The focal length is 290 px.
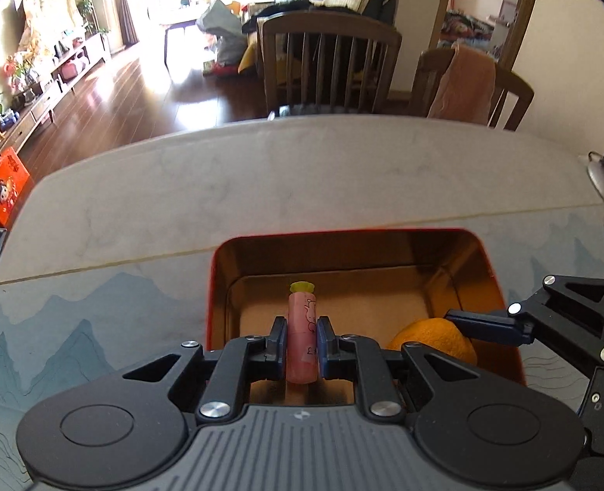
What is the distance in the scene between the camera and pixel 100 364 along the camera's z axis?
17.4 cm

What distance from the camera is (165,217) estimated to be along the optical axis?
255 mm

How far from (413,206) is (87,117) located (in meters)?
2.710

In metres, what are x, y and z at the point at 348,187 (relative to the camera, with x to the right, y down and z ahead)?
(0.046, -0.057, 0.282)

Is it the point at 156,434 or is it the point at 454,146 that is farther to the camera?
the point at 454,146

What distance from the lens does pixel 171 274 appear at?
22.2 cm

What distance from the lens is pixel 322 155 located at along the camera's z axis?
0.308m

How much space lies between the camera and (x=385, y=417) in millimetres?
55

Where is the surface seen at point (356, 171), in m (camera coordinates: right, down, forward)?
(0.057, -0.078, 0.297)

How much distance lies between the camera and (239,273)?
20.4 centimetres

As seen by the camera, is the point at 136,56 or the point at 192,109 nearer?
the point at 192,109

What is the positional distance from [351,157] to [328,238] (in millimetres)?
164

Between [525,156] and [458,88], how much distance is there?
0.437m

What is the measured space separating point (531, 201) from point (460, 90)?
21.83 inches

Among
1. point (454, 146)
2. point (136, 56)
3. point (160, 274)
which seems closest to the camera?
point (160, 274)

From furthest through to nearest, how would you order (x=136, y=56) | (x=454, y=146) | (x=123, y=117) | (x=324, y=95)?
1. (x=136, y=56)
2. (x=123, y=117)
3. (x=324, y=95)
4. (x=454, y=146)

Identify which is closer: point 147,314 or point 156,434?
point 156,434

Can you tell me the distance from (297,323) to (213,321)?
46 millimetres

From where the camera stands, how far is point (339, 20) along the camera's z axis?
0.708 meters

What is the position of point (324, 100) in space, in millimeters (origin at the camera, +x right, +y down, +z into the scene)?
(86, -556, 1014)

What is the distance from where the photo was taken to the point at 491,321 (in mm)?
126

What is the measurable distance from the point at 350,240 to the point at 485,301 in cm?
10.4

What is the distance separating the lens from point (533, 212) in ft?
0.939
